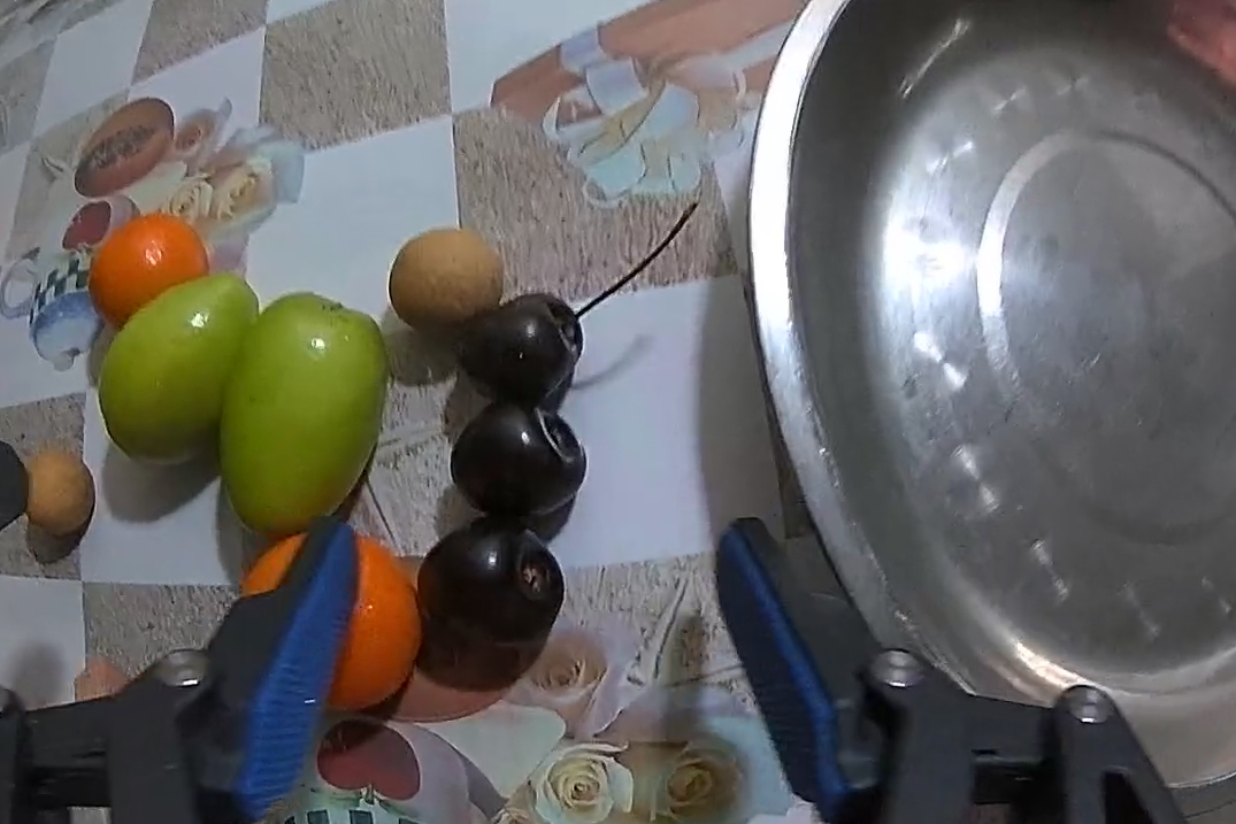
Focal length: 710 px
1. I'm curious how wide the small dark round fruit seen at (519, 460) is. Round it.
3 cm
